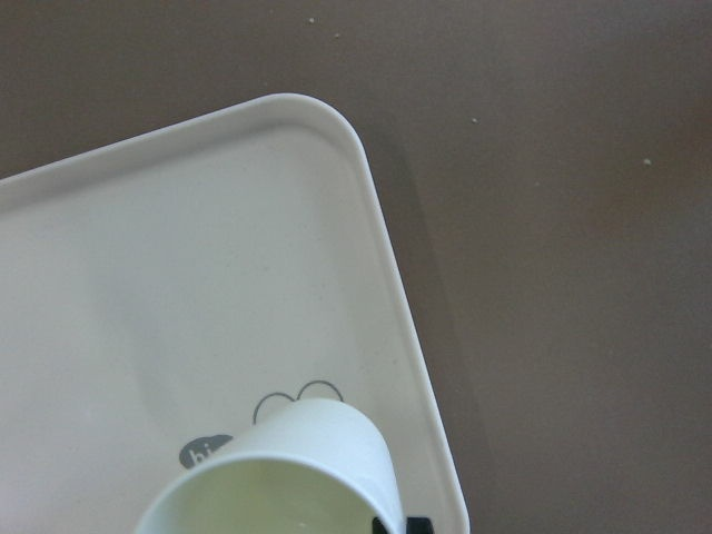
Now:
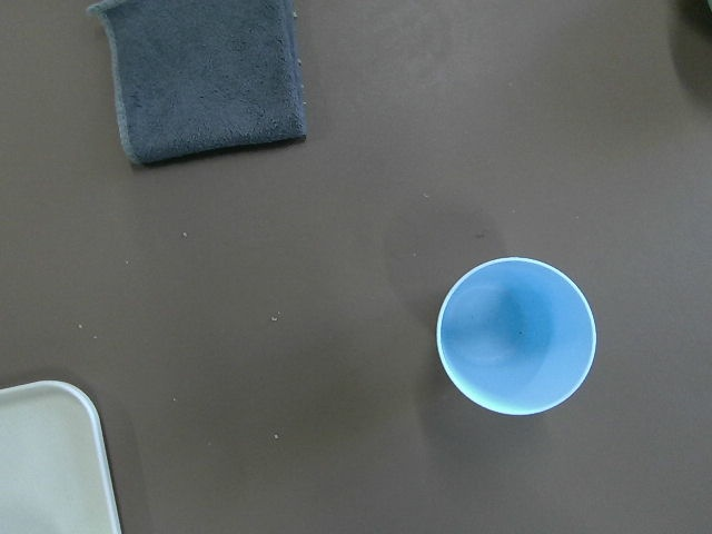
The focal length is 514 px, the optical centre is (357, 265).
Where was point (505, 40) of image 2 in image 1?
out of view
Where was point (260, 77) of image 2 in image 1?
out of view
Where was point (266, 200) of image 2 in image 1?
out of view
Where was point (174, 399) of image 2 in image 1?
[472, 121]
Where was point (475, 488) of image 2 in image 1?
out of view
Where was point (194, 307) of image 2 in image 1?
out of view
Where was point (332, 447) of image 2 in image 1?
out of view
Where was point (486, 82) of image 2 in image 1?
out of view
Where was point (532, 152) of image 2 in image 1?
out of view
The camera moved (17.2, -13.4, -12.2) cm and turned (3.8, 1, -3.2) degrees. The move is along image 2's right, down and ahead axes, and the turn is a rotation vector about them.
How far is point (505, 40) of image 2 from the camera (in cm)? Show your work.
Same point in image 1: out of view, so can't triangulate
Depth ≈ 34.2 cm
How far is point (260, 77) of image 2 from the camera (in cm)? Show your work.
Same point in image 1: out of view, so can't triangulate
Depth ≈ 34.1 cm
